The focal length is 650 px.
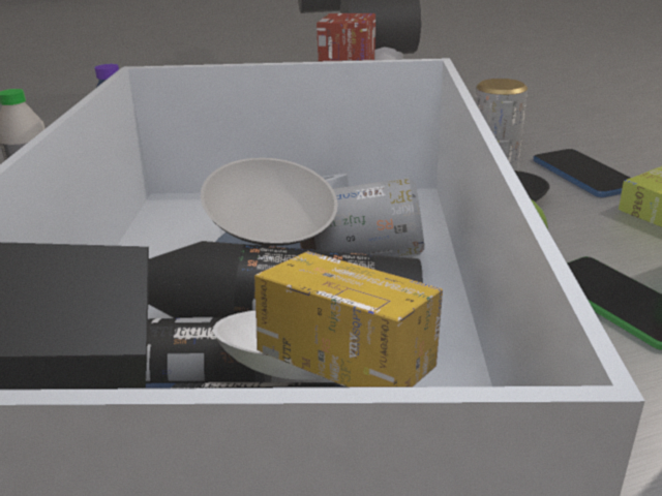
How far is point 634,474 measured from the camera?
1.459ft

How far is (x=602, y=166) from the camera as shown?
0.90m

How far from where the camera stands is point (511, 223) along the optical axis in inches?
17.70

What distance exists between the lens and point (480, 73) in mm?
1378

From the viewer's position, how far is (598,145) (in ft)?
3.25

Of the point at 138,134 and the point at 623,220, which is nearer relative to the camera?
the point at 623,220

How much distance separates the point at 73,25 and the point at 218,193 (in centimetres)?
172.8

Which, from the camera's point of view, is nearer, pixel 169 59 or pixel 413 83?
pixel 413 83

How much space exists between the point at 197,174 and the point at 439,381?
47.2 cm

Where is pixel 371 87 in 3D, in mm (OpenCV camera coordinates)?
(50, -197, 800)

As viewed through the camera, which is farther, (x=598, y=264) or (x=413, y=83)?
(x=413, y=83)

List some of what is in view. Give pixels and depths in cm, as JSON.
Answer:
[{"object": "phone", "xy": [583, 172], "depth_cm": 88.2}, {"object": "box", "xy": [348, 321], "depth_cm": 34.9}, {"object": "bowl", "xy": [269, 200], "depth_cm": 62.5}, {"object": "jar", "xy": [374, 221], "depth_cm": 61.6}]

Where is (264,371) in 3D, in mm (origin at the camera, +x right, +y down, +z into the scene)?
(-42, 78, 413)

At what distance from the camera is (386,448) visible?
282mm

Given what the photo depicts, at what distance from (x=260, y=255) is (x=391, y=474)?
278 mm

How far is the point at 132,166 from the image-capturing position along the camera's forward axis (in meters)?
0.81

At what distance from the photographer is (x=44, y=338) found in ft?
1.03

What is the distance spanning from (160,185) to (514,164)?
477 millimetres
